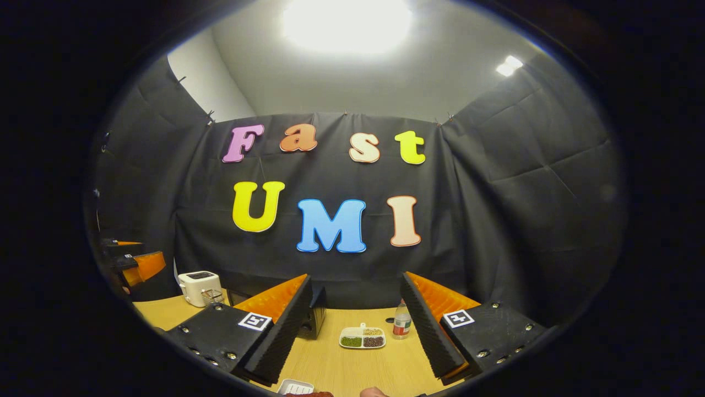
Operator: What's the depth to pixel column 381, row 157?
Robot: About 98.9 centimetres from the camera.
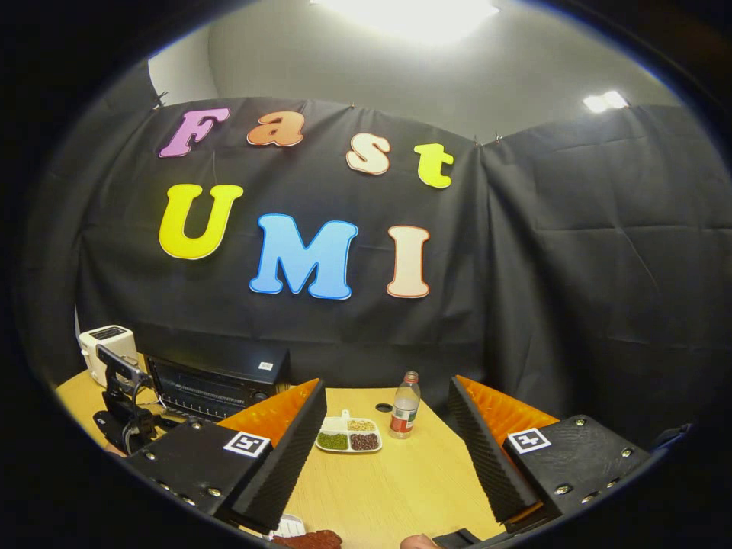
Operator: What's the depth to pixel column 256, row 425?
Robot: About 8.3 centimetres from the camera.
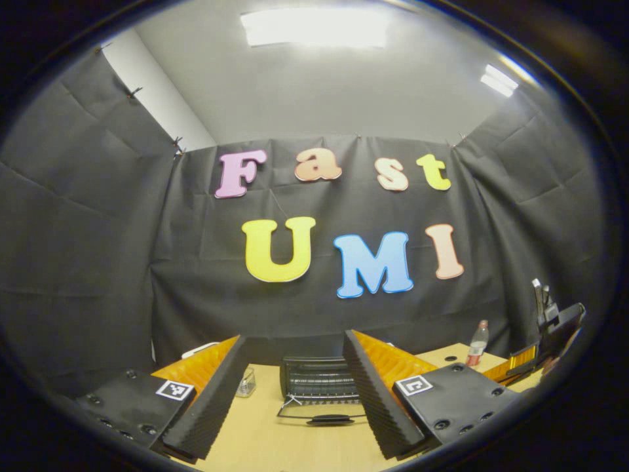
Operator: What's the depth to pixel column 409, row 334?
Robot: About 80.4 centimetres from the camera.
